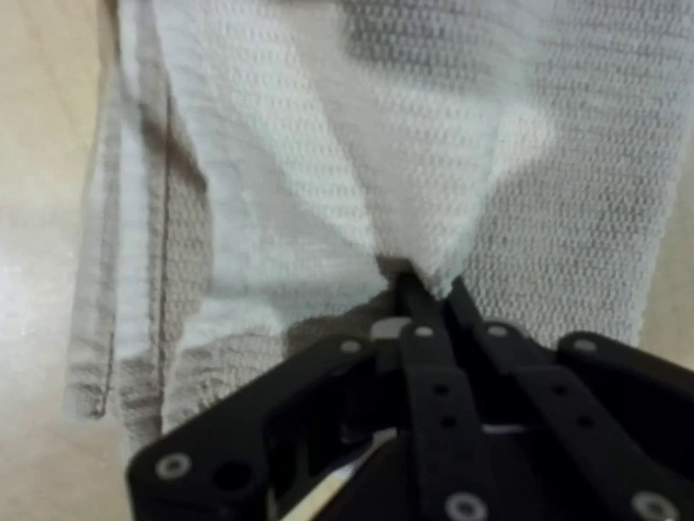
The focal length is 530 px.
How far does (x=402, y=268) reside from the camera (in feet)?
0.52

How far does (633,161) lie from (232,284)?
0.12 meters

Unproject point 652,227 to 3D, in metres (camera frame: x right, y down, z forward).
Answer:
(0.094, -0.010, 0.166)

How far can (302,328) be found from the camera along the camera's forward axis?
161mm

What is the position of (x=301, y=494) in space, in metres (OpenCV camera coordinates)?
(-0.009, 0.048, 0.108)

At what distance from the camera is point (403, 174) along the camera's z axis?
0.14 metres

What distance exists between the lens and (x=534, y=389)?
99mm

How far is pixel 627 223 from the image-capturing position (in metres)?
0.16

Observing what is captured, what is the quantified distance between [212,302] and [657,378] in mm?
114

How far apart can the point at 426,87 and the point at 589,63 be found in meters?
0.05

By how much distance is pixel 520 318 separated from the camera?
0.17 meters

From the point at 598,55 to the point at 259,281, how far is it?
0.12 m

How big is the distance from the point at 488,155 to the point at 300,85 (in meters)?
0.06

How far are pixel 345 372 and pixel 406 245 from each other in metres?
0.05

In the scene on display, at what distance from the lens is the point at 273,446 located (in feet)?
0.31

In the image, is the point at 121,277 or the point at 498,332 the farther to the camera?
the point at 121,277

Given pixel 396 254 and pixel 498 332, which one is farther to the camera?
pixel 396 254

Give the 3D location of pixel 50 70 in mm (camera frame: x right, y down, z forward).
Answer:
(-83, -53, 147)

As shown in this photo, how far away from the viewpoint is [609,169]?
0.16 m

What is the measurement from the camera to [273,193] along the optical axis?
151mm

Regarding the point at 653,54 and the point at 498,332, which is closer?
the point at 498,332
